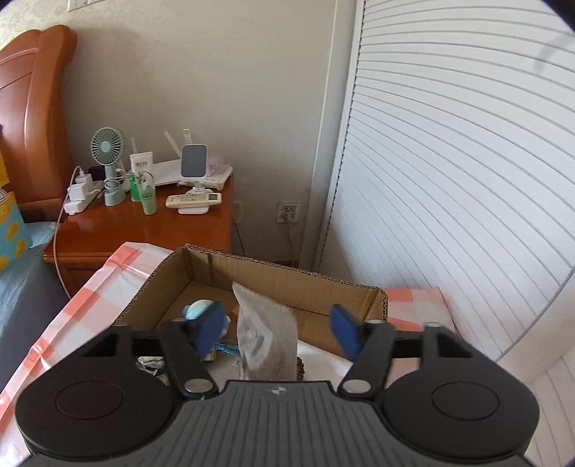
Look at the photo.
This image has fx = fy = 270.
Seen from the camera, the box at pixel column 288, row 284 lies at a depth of 0.308 m.
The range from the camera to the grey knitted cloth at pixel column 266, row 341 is 0.134 m.
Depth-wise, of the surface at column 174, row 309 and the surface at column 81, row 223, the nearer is the surface at column 174, row 309.
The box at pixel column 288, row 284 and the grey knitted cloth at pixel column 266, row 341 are 0.174 m apart.
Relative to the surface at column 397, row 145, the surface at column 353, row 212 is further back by 0.249 m.
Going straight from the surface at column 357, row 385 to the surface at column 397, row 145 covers 0.536 m.
